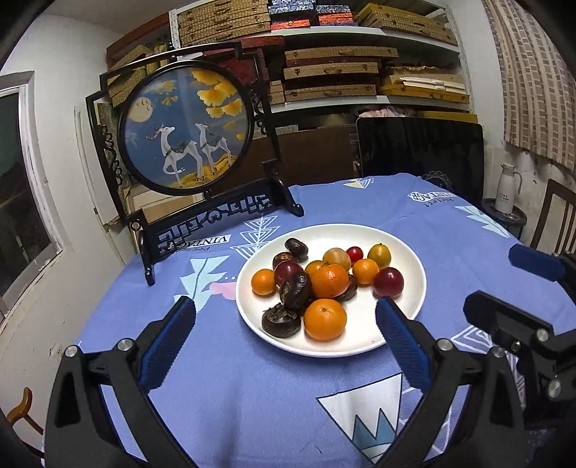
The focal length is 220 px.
Now determine: pixel 368,246 or pixel 441,286, which is farther from the camera?
I think pixel 368,246.
Now determine: pixel 435,184 or pixel 462,252, which is farther from the camera?
I think pixel 435,184.
Now determine: pixel 349,333 or pixel 324,127, which is farther from the camera?
I think pixel 324,127.
Depth to pixel 142,323, please.
It's roughly 287 mm from the lens.
Pixel 142,323 from pixel 368,246, distance?
It's about 397 mm.
